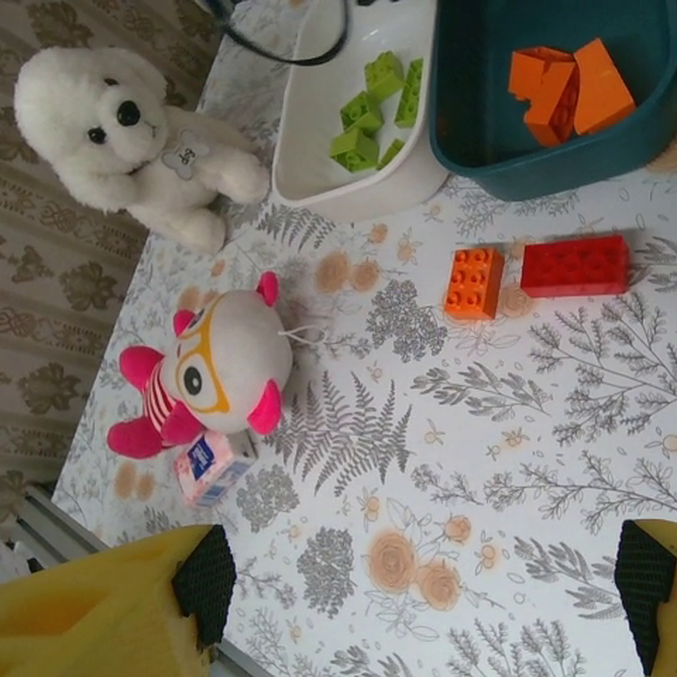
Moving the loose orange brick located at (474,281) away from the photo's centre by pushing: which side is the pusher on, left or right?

left

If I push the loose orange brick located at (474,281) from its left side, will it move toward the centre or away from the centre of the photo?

away from the centre

